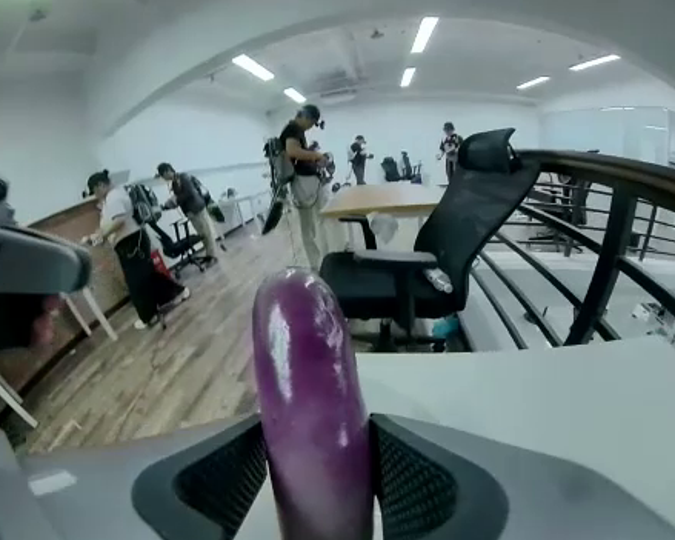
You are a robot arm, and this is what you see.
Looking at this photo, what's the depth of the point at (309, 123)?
around 2.02m
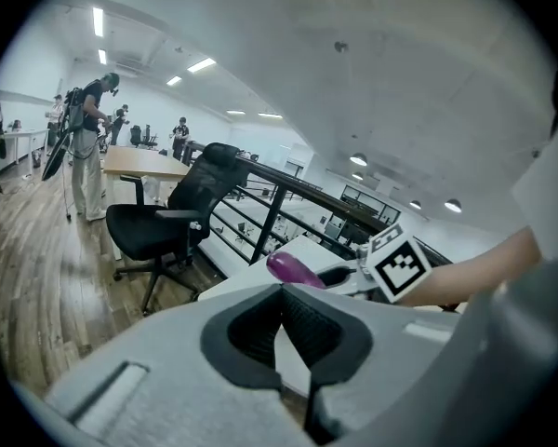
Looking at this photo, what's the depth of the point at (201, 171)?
around 1.00m
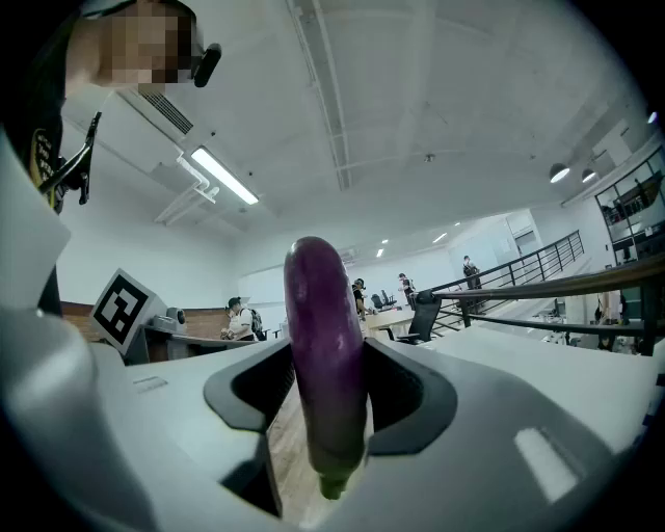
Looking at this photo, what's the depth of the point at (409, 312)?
around 2.40m
